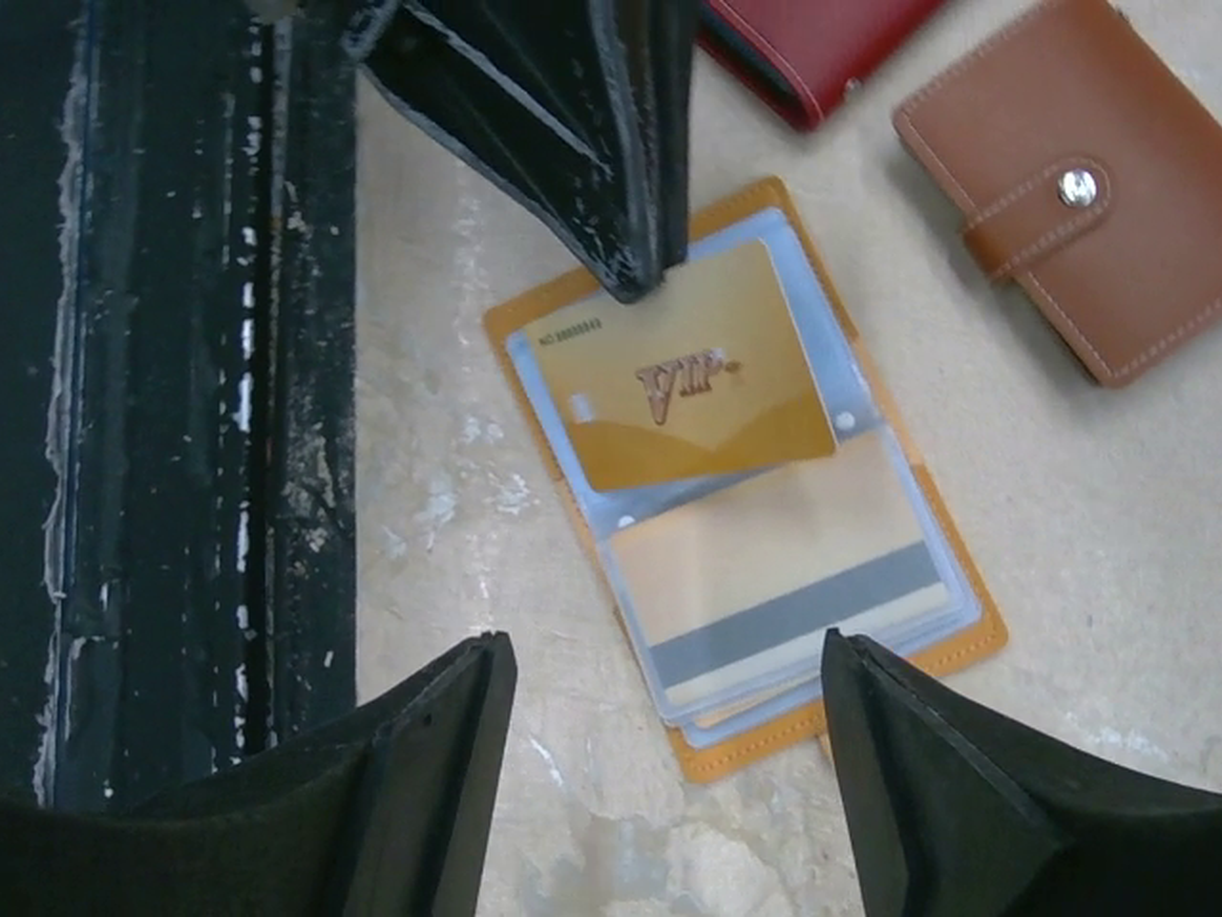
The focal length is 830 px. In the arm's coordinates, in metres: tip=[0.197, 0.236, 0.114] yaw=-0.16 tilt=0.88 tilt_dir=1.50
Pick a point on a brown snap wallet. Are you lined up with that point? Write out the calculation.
Brown snap wallet: at (1127, 214)
Going straight down, the gripper lands at: (698, 638)
Error right in the picture ≈ 0.123 m
Error up in the picture ≈ 0.117 m
Picture right, in the arm's axes = (cos(yaw), sin(yaw)) = (cos(-0.16), sin(-0.16)) = (0.987, -0.159)
Picture up, in the arm's axes = (-sin(yaw), cos(yaw)) = (0.159, 0.987)
Move = error right * picture right + error up * picture up = 0.123 * (0.987, -0.159) + 0.117 * (0.159, 0.987) = (0.140, 0.096) m
New position = tip + move = (0.197, 0.236) + (0.140, 0.096) = (0.337, 0.332) m
Length of the move = sqrt(0.140^2 + 0.096^2) = 0.170 m
Lined up (within 0.02 m)? 0.170 >= 0.02, so no
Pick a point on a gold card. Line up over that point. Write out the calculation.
Gold card: at (678, 377)
Going straight down, the gripper lands at: (698, 638)
Error right in the picture ≈ -0.002 m
Error up in the picture ≈ 0.067 m
Picture right, in the arm's axes = (cos(yaw), sin(yaw)) = (cos(-0.16), sin(-0.16)) = (0.987, -0.159)
Picture up, in the arm's axes = (-sin(yaw), cos(yaw)) = (0.159, 0.987)
Move = error right * picture right + error up * picture up = -0.002 * (0.987, -0.159) + 0.067 * (0.159, 0.987) = (0.009, 0.066) m
New position = tip + move = (0.197, 0.236) + (0.009, 0.066) = (0.206, 0.302) m
Length of the move = sqrt(0.009^2 + 0.066^2) = 0.067 m
Already lined up (within 0.02 m)? 0.067 >= 0.02, so no
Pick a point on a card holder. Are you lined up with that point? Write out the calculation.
Card holder: at (976, 640)
Going straight down, the gripper lands at: (698, 638)
Error right in the picture ≈ 0.081 m
Error up in the picture ≈ -0.001 m
Picture right, in the arm's axes = (cos(yaw), sin(yaw)) = (cos(-0.16), sin(-0.16)) = (0.987, -0.159)
Picture up, in the arm's axes = (-sin(yaw), cos(yaw)) = (0.159, 0.987)
Move = error right * picture right + error up * picture up = 0.081 * (0.987, -0.159) + (-0.001) * (0.159, 0.987) = (0.080, -0.014) m
New position = tip + move = (0.197, 0.236) + (0.080, -0.014) = (0.277, 0.222) m
Length of the move = sqrt(0.080^2 + (-0.014)^2) = 0.081 m
Lined up (within 0.02 m)? 0.081 >= 0.02, so no
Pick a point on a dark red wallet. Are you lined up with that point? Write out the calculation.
Dark red wallet: at (802, 48)
Going straight down, the gripper lands at: (698, 638)
Error right in the picture ≈ 0.034 m
Error up in the picture ≈ 0.174 m
Picture right, in the arm's axes = (cos(yaw), sin(yaw)) = (cos(-0.16), sin(-0.16)) = (0.987, -0.159)
Picture up, in the arm's axes = (-sin(yaw), cos(yaw)) = (0.159, 0.987)
Move = error right * picture right + error up * picture up = 0.034 * (0.987, -0.159) + 0.174 * (0.159, 0.987) = (0.061, 0.166) m
New position = tip + move = (0.197, 0.236) + (0.061, 0.166) = (0.258, 0.402) m
Length of the move = sqrt(0.061^2 + 0.166^2) = 0.177 m
Lined up (within 0.02 m)? 0.177 >= 0.02, so no
